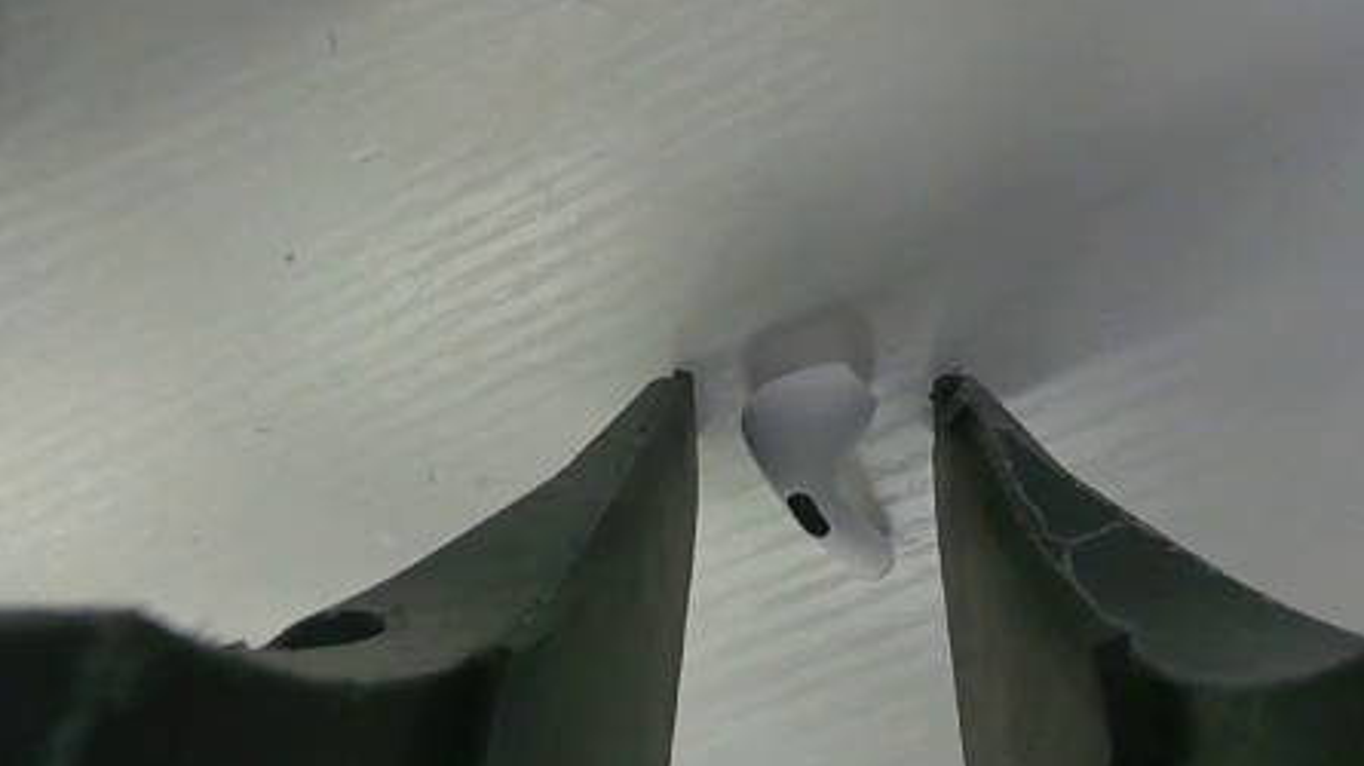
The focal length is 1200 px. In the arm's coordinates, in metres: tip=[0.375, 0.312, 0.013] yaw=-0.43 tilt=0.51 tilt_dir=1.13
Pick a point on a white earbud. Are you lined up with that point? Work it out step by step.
White earbud: at (807, 415)
Where the gripper would land: (815, 399)
Gap right in the picture ≈ -0.002 m
Gap up in the picture ≈ 0.001 m
Picture right, in the arm's axes = (cos(yaw), sin(yaw)) = (cos(-0.43), sin(-0.43)) = (0.909, -0.417)
Picture up, in the arm's axes = (-sin(yaw), cos(yaw)) = (0.417, 0.909)
Move = gap right × picture right + gap up × picture up = -0.002 × (0.909, -0.417) + 0.001 × (0.417, 0.909) = (-0.001, 0.002) m
Goal = tip + move = (0.375, 0.312) + (-0.001, 0.002) = (0.374, 0.314) m
Distance to move = √((-0.001)² + 0.002²) = 0.002 m
Lined up (within 0.02 m)? 0.002 < 0.02, so yes
